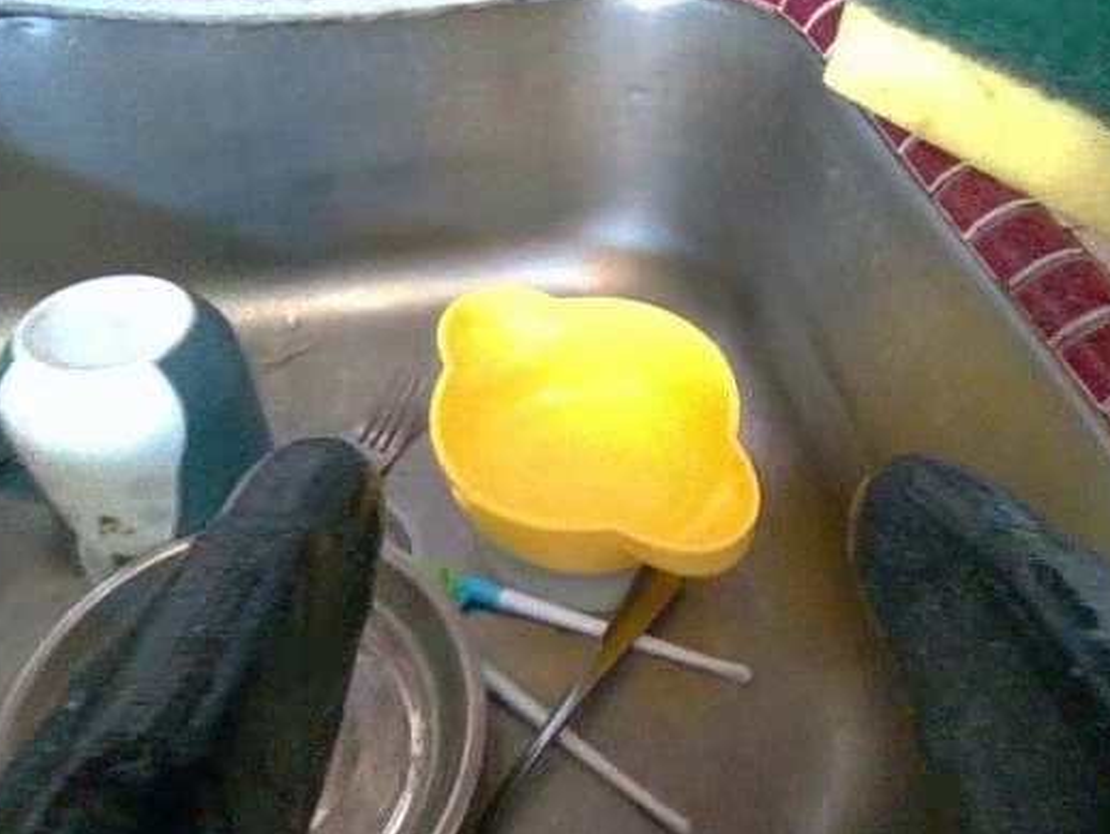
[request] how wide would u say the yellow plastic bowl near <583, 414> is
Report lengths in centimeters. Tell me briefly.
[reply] About 10.2 cm across.
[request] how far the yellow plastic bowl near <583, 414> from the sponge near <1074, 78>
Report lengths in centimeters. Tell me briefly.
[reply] roughly 17.0 cm
